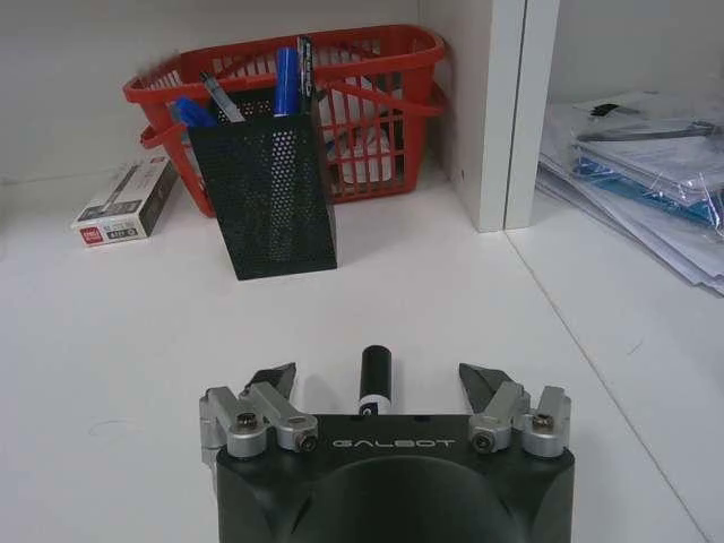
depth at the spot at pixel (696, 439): 18.3 cm
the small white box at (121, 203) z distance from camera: 38.6 cm
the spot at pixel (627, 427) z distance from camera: 19.1 cm
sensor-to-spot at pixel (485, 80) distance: 26.7 cm
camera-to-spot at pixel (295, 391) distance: 22.7 cm
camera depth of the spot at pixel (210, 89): 29.2 cm
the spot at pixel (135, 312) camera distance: 29.4 cm
